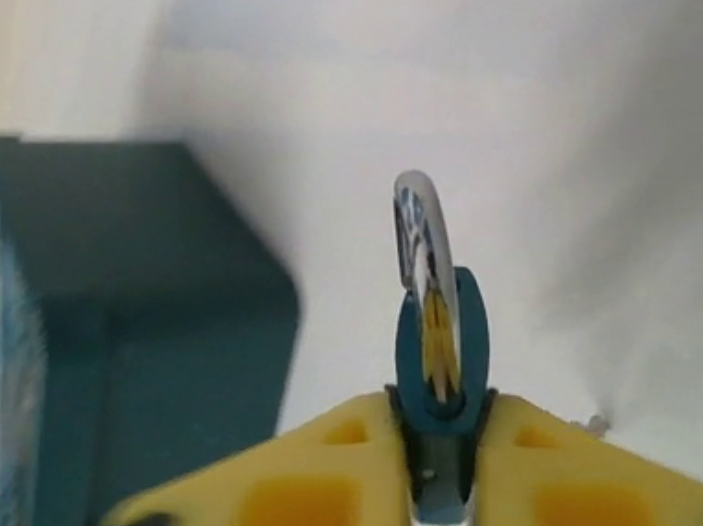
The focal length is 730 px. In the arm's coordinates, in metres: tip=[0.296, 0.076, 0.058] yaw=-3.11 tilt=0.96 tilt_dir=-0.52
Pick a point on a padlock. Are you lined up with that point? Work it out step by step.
Padlock: pixel (440, 328)
Where the gripper would land, going straight down: (664, 370)
Offset right in the picture ≈ 0.009 m, ignoring height (the point only appears left of the landing spot because of the viewpoint)
Offset up in the picture ≈ 0.017 m
Picture right, in the arm's axes = (cos(yaw), sin(yaw)) = (cos(-3.11), sin(-3.11)) = (-1.000, -0.032)
Picture up, in the arm's axes = (-sin(yaw), cos(yaw)) = (0.032, -1.000)
Move = offset right × picture right + offset up × picture up = 0.009 × (-1.000, -0.032) + 0.017 × (0.032, -1.000) = (-0.008, -0.017) m
Target = tip + move = (0.296, 0.076) + (-0.008, -0.017) = (0.288, 0.059) m
Distance to move = √((-0.008)² + (-0.017)²) = 0.019 m
Lined up (within 0.02 m)? 0.019 < 0.02, so yes
